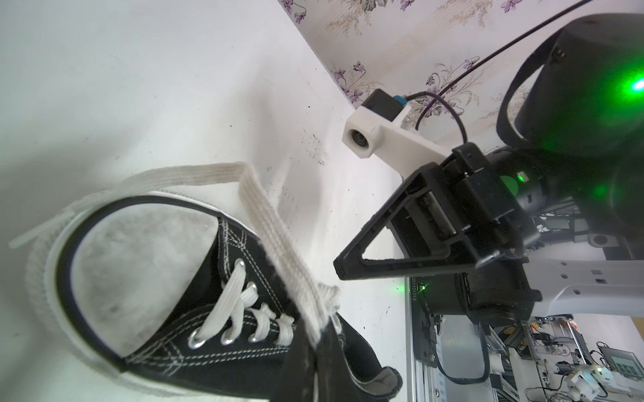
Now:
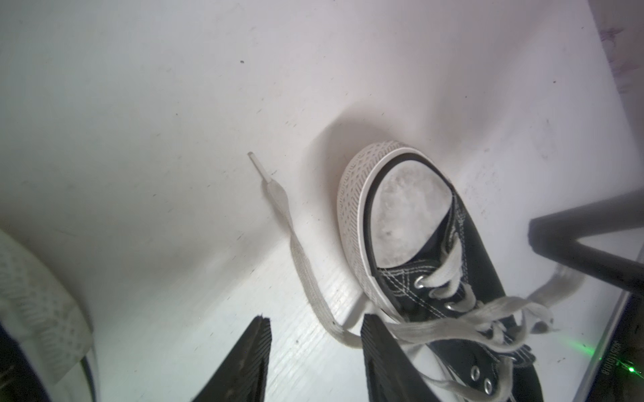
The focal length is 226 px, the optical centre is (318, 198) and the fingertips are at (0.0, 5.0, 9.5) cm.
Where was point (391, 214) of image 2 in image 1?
[111, 283]
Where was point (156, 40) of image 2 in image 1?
out of view
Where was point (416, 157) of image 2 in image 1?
[140, 199]
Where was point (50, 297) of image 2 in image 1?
out of view
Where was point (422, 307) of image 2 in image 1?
[219, 362]
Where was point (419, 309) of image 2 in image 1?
[216, 366]
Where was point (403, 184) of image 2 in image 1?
[123, 237]
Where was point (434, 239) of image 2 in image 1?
[203, 280]
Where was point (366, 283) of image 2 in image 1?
[124, 385]
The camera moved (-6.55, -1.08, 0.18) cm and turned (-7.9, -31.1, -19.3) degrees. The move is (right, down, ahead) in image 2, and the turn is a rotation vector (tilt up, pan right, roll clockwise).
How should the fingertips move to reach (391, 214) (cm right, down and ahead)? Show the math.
Match in image 1: (111, 283)
Lens distortion: small
With the camera's turn undone = (111, 283) rotated by (7.9, 31.1, 19.3) degrees = (267, 197)
Disparity in x = 267 − 391 = -124 px
Pixels from centre = 267 − 318 = -51 px
Depth = (focal length × move right − pixels from centre × move ahead) ÷ disparity = (226 × (-6.55) − (-51) × 0.18) ÷ (-124) = (-1480.3 − (-9.18)) ÷ (-124) = -1471.12 ÷ (-124) = 11.9 cm
Right of the camera = (x − centre x) × depth ÷ focal length = (391 − 318) × 11.9 ÷ 226 = 3.8 cm
Down from the camera = (y − centre y) × depth ÷ focal length = (214 − 198) × 11.9 ÷ 226 = 0.8 cm
Offset = (right, down, depth) − fingertips = (3.8, 0.8, 11.9) − (0.0, 5.0, 9.5) = (3.8, -4.2, 2.4) cm
If I closed now, would that point be between the fingertips? no
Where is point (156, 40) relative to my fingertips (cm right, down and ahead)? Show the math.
Match in image 1: out of view, so can't triangulate
Estimated depth ≈ 11.2 cm
Right of the camera ≈ -8.1 cm
Down from the camera ≈ -7.3 cm
Offset = (right, down, depth) − fingertips = (-8.1, -7.3, 11.2) − (0.0, 5.0, 9.5) = (-8.1, -12.3, 1.7) cm
If I closed now, would that point be between the fingertips? no
